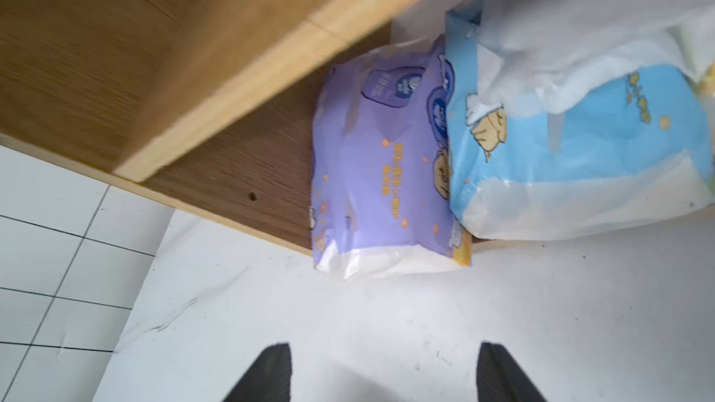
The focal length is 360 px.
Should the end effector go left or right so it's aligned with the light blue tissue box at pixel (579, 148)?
right
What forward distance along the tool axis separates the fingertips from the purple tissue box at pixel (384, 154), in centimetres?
11.6 cm
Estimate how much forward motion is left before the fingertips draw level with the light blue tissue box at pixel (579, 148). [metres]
0.062 m
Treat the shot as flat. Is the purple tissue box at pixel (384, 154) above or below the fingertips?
above
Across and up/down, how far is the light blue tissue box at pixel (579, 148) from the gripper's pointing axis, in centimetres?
right 7.2 cm; up 3.0 cm
